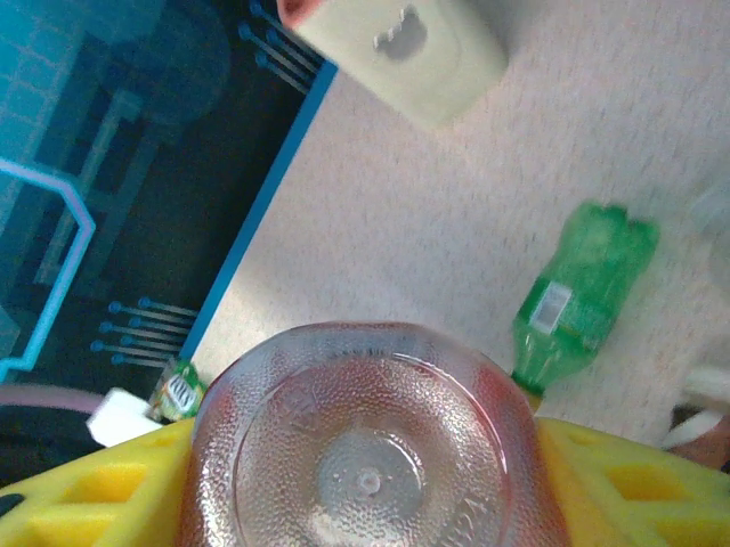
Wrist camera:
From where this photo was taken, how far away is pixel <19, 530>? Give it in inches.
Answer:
Roughly 2.3 inches.
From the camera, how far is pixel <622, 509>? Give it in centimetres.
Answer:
6.2 centimetres, roughly.
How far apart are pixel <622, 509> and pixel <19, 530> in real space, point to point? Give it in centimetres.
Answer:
About 8.2 centimetres, straight-line.
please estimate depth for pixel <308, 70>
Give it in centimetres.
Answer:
71.8 centimetres.
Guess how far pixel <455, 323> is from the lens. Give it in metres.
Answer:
It's roughly 0.423 metres from the lens.
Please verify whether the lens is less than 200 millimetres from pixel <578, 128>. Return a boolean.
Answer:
false
